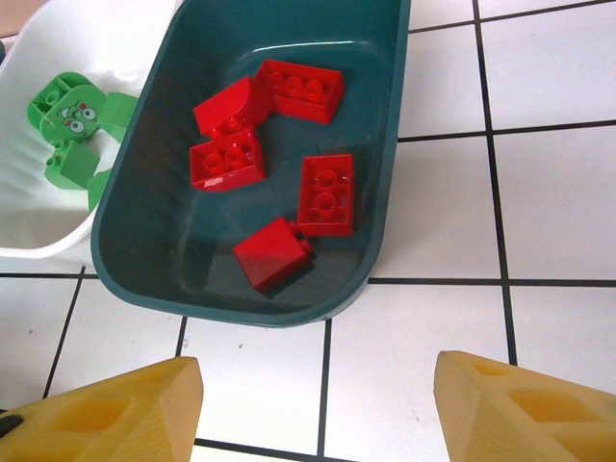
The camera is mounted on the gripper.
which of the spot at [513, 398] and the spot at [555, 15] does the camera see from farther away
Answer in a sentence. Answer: Comparing how far the spot at [513, 398] and the spot at [555, 15] are from the camera, the farther is the spot at [555, 15].
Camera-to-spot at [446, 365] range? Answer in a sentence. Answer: From the lens, the spot at [446, 365] is about 8.5 centimetres away.
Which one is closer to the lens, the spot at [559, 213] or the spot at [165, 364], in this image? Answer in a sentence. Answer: Of the spot at [559, 213] and the spot at [165, 364], the shallower in depth is the spot at [165, 364].
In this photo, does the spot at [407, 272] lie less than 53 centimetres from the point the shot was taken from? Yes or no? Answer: yes
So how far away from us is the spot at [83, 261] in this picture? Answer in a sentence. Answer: In this image, the depth of the spot at [83, 261] is roughly 27.1 centimetres.
